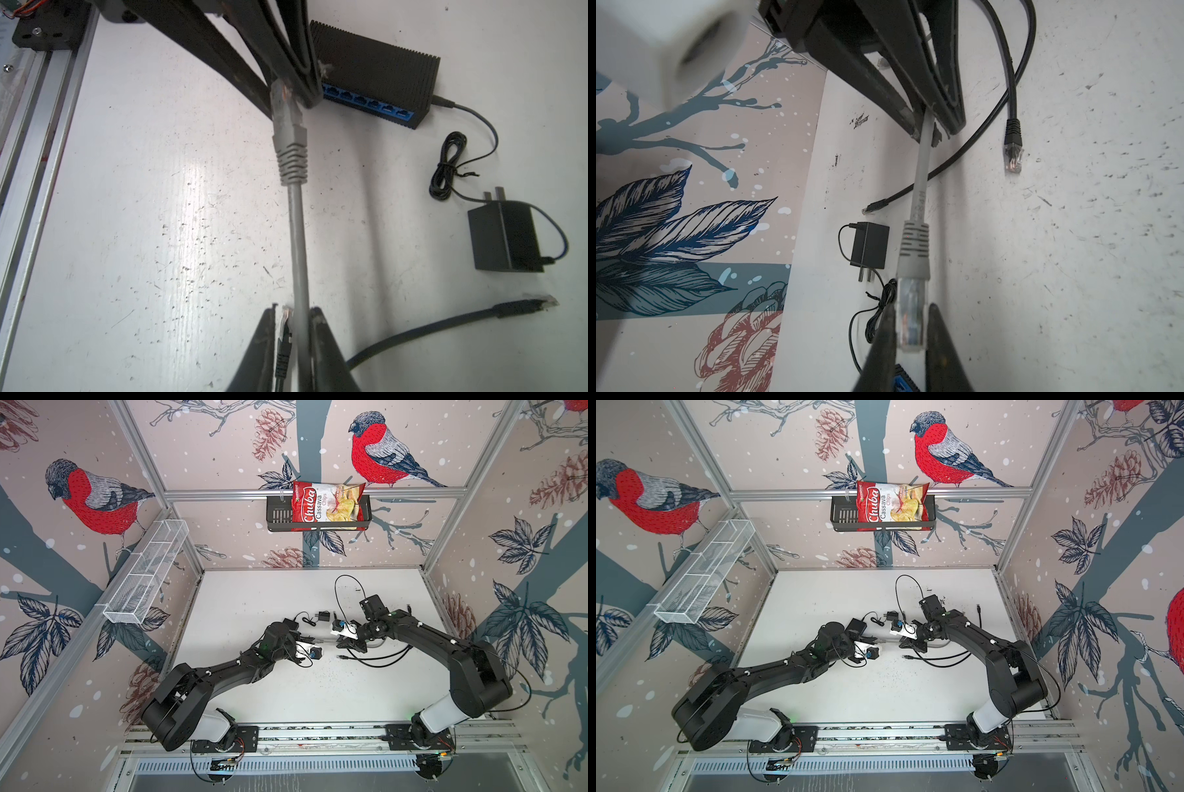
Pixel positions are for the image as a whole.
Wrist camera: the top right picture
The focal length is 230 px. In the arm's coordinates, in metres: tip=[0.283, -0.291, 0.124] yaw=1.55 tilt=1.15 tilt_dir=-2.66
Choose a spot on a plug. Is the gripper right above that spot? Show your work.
Plug: pixel (912, 315)
Going straight down, the gripper lands at: (1022, 309)
Gap right in the image ≈ 0.012 m (as if seen from straight overhead; perspective puts the point's pixel left of the landing spot)
Gap up in the image ≈ 0.000 m
Image right, in the arm's axes = (cos(yaw), sin(yaw)) = (cos(1.55), sin(1.55)) = (0.021, 1.000)
Image up, in the arm's axes = (-sin(yaw), cos(yaw)) = (-1.000, 0.021)
Move = gap right × image right + gap up × image up = 0.012 × (0.021, 1.000) + 0.000 × (-1.000, 0.021) = (0.000, 0.012) m
New position = tip + move = (0.283, -0.291) + (0.000, 0.012) = (0.283, -0.279) m
Distance to move = √(0.000² + 0.012²) = 0.012 m
Lined up (within 0.02 m)? 0.012 < 0.02, so yes
